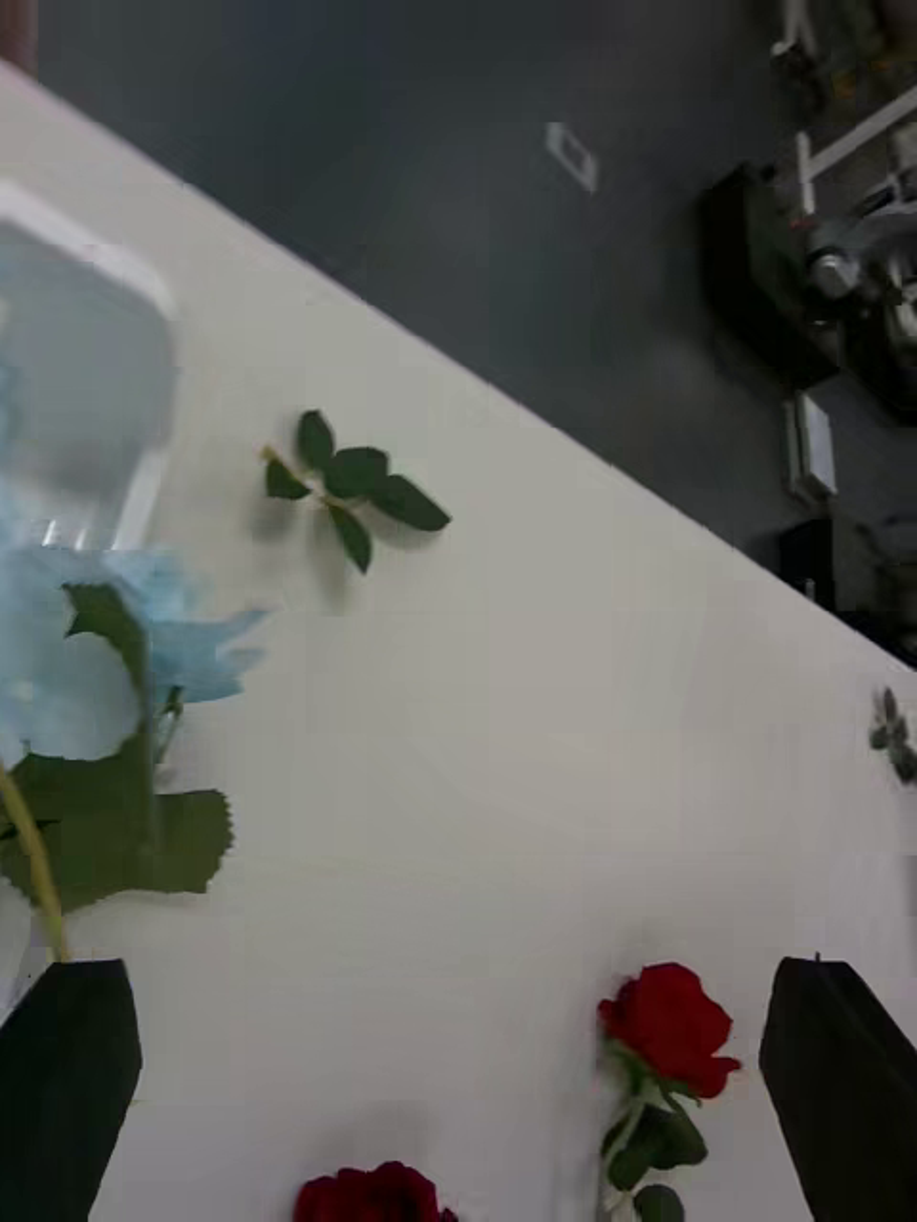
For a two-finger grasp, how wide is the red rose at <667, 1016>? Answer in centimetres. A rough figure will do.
6 centimetres
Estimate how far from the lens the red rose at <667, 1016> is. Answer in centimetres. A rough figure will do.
48 centimetres
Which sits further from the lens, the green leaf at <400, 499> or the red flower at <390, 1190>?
the green leaf
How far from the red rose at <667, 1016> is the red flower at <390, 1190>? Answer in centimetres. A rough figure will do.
21 centimetres
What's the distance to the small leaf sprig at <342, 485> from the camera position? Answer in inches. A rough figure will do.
18 inches
